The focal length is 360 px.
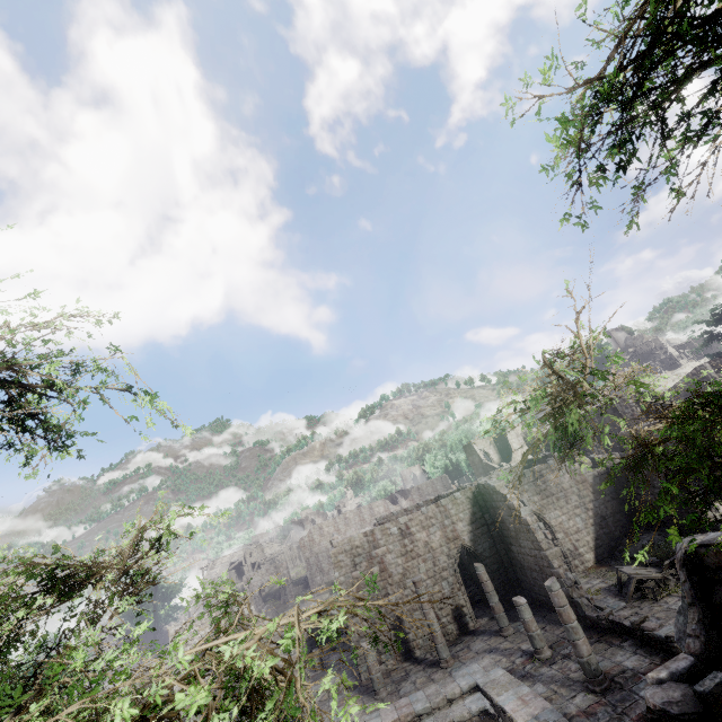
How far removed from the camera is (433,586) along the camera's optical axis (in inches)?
850

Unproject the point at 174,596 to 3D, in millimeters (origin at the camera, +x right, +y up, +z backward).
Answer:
(-34749, -43777, -67188)

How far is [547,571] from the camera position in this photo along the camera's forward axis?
18.3 metres

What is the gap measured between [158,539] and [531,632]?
17.7 metres

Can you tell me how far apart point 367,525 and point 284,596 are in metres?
18.2

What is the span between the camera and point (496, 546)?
22.4m

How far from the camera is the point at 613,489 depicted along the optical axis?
24.8 metres

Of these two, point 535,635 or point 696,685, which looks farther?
point 535,635

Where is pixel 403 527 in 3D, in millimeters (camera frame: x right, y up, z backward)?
(2672, -10508, -22797)

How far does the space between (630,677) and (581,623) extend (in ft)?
16.6

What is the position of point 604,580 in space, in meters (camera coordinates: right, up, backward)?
(13.70, -12.37, -20.34)

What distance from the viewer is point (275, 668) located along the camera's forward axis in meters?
1.72

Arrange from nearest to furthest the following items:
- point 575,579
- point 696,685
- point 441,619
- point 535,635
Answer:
1. point 696,685
2. point 535,635
3. point 575,579
4. point 441,619

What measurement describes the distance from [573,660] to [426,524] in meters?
9.75

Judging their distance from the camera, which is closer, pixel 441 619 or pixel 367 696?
pixel 367 696

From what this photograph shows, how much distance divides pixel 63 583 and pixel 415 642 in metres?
21.6

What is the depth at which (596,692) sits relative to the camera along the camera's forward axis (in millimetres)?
12055

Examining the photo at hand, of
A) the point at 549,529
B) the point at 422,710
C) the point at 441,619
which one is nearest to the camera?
the point at 422,710

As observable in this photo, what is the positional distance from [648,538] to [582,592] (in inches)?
322

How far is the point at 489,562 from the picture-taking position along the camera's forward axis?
73.2ft

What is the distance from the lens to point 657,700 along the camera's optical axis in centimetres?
432

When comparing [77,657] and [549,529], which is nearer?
[77,657]

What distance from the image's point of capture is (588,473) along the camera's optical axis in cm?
2511
